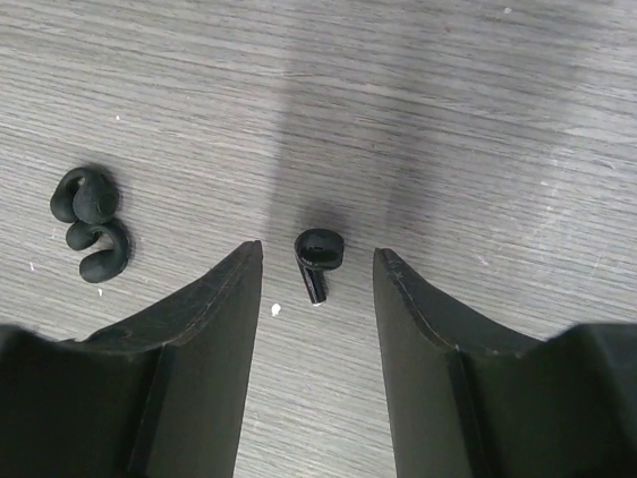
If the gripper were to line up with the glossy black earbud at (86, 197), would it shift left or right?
The glossy black earbud at (86, 197)? left.
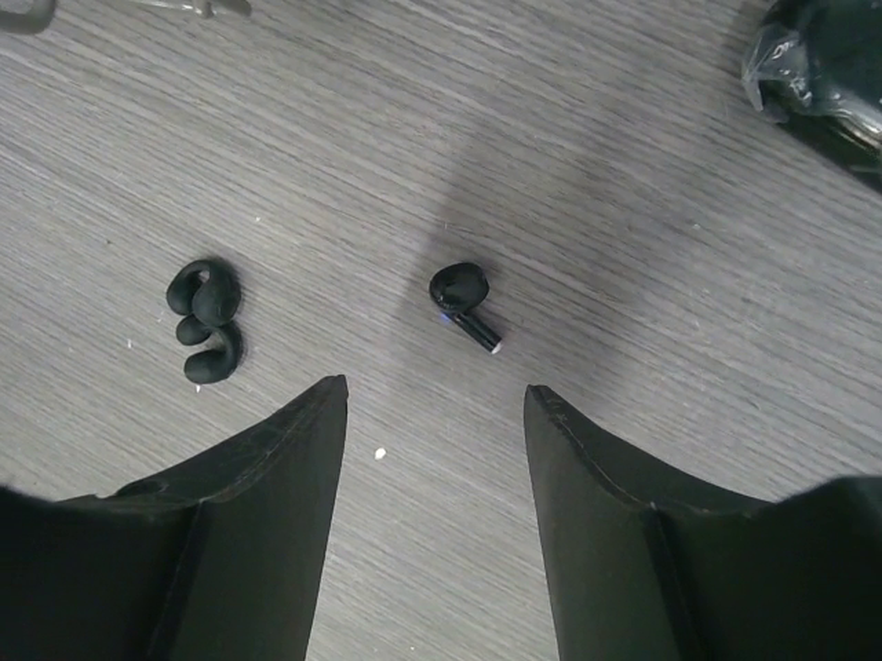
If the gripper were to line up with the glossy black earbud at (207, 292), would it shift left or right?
The glossy black earbud at (207, 292)? left.
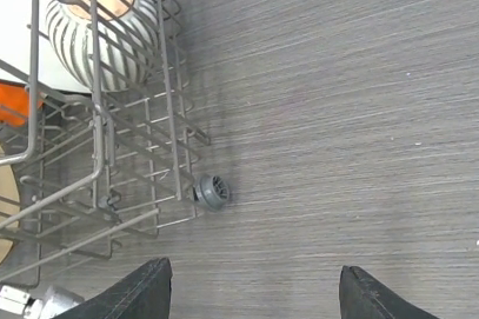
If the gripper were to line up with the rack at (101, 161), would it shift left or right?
The rack at (101, 161)? left.
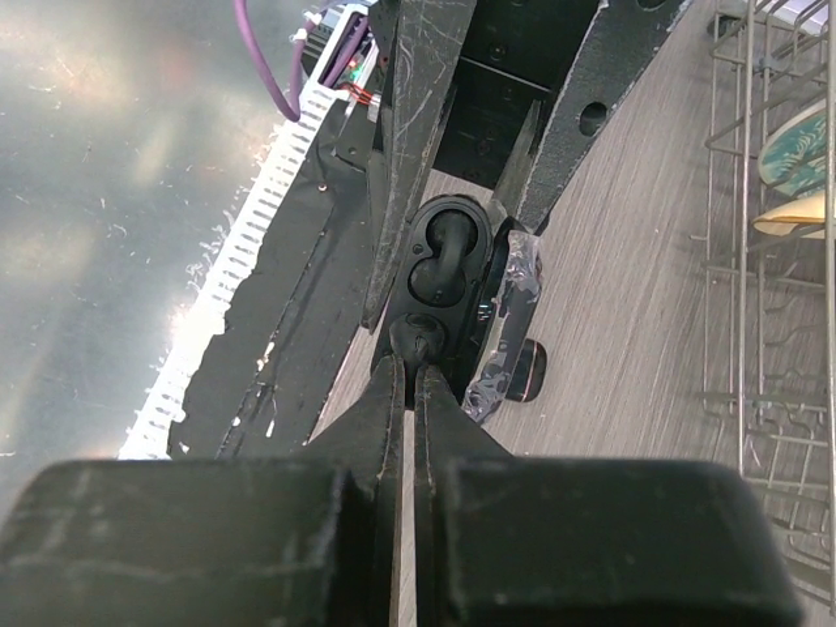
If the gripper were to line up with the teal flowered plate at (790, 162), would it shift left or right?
The teal flowered plate at (790, 162)? right.
